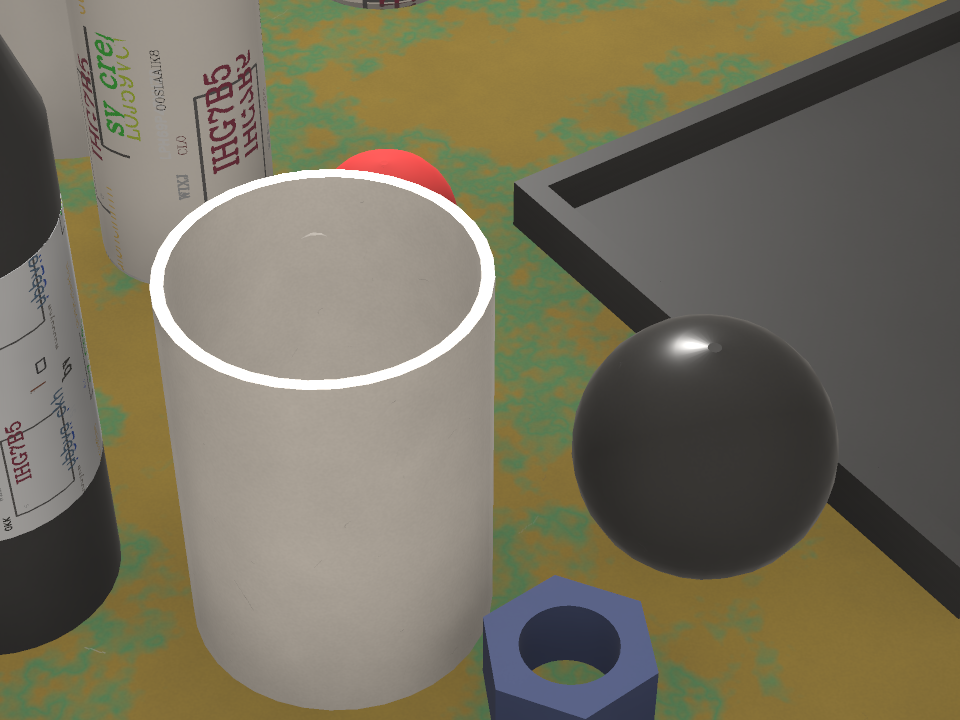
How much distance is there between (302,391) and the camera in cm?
42.2

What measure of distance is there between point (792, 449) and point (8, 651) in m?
0.20

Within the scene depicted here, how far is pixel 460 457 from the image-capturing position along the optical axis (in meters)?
0.46

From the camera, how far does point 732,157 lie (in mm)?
655

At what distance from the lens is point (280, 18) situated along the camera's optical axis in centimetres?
72.0

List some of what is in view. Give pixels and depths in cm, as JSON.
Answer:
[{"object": "nut", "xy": [573, 636], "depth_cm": 49.8}]

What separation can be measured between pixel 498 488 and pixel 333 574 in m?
0.10

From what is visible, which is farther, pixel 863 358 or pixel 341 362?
pixel 863 358

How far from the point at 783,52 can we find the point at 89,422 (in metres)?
0.32

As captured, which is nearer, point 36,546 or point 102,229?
point 36,546

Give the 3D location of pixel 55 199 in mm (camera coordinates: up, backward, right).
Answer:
(35, -446, -93)

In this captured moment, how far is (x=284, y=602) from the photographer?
469 millimetres

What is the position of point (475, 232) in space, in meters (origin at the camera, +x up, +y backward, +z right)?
(0.029, -0.461, -0.001)

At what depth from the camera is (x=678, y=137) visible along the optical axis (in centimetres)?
64.5

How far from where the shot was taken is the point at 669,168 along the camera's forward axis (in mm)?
650

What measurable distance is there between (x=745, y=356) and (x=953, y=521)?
8.8 cm

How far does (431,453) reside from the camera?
1.465 ft
